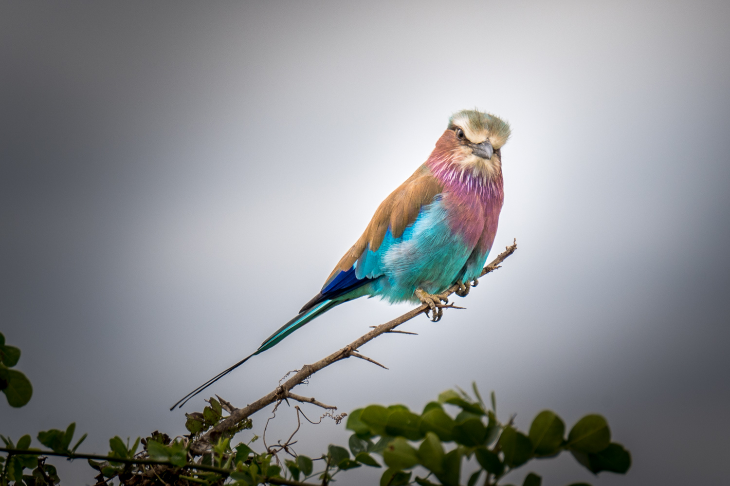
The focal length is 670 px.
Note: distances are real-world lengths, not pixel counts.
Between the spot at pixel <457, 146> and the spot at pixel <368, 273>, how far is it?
Estimated: 130 mm.
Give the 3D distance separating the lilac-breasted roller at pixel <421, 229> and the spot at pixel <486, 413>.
285 mm or so.
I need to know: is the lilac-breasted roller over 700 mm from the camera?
no
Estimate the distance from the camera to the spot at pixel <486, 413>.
Somewhere near 258 mm.
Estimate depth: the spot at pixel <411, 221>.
The depth is 542 mm.
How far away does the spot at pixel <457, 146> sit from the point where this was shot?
Maybe 559 mm.
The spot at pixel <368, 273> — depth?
The depth is 546 mm.
